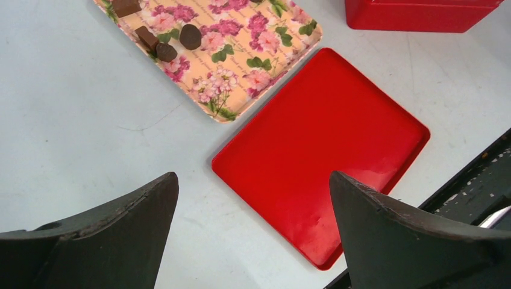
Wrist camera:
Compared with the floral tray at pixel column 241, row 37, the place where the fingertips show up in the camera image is lower.
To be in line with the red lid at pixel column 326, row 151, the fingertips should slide 9.8 cm to the right.
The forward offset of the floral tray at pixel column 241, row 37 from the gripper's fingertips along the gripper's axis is 28.9 cm.
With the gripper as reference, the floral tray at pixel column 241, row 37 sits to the left.
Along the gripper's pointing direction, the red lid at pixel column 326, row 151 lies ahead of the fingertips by 13.9 cm.
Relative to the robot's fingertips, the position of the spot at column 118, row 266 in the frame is lower.
